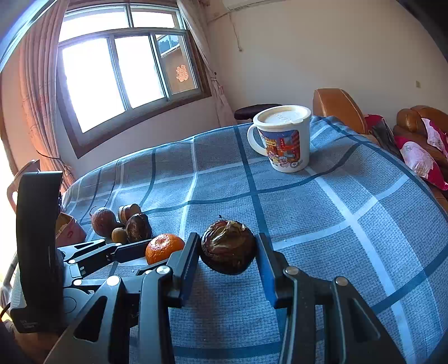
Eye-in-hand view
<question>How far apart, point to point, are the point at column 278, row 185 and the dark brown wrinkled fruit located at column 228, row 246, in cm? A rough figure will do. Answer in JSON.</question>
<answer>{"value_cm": 18}</answer>
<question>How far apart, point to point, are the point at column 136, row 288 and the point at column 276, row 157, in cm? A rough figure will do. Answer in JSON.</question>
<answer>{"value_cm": 27}</answer>
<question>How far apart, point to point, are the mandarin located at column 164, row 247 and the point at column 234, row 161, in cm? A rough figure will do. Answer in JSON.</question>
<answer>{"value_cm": 24}</answer>
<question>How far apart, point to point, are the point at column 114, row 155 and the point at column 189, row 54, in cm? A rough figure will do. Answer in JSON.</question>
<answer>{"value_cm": 163}</answer>
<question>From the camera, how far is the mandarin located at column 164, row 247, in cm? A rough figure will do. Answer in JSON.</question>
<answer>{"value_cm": 16}</answer>
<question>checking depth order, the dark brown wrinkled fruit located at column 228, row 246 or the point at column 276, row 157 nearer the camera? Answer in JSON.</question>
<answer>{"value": "dark brown wrinkled fruit located at column 228, row 246"}</answer>
